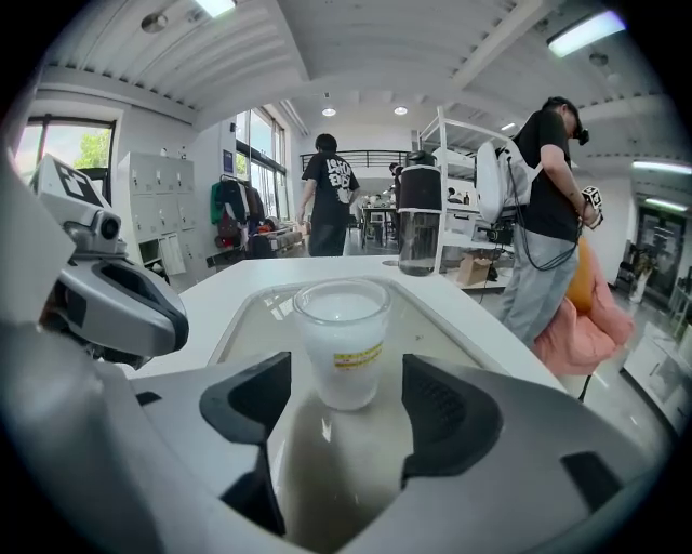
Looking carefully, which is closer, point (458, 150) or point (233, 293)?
point (233, 293)

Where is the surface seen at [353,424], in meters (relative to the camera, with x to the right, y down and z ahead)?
(0.006, 0.102, 0.087)

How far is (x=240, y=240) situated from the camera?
2.578m

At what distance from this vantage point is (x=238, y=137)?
290.1 cm

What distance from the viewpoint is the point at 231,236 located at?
2406mm

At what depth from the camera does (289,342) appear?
16.7cm

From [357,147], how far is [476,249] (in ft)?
19.102

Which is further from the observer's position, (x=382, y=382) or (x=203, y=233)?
(x=203, y=233)

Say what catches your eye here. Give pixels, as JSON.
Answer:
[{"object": "cup", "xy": [342, 338]}]

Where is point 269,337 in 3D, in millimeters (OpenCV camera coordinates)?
(-86, 73, 173)

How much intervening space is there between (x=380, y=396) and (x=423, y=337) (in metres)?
0.087

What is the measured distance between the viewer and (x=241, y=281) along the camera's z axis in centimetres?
35.4

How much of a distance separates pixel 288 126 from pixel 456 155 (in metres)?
6.437

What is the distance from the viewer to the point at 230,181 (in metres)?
2.264

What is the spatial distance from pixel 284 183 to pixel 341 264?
671.1 centimetres

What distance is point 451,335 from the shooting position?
0.524 ft

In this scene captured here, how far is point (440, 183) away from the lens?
27.2cm
